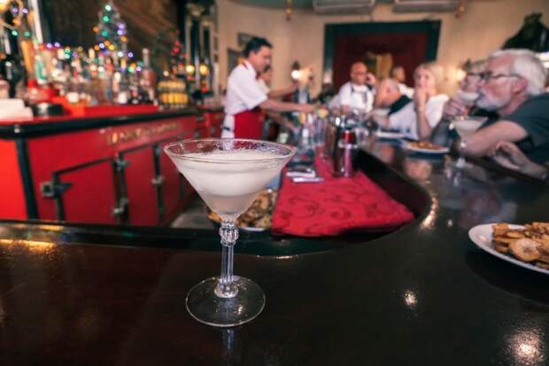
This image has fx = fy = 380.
Is the liquor bottle at x=148, y=76 small enough across to fit a 0.05 m opening?
no

Compute the depth of the red cloth napkin in camera coordinates.
0.76 m

Based on this photo, what's the distance between the red cloth napkin at x=335, y=206 and the liquor bottle at x=148, y=76?
1.54 m

How much length does the eyeglasses at x=496, y=76 have?
0.14 m

How long is the liquor bottle at x=148, y=76, measured along its longest visible side?
0.28 m

What's the depth to the liquor bottle at x=148, y=76?
1.95 m

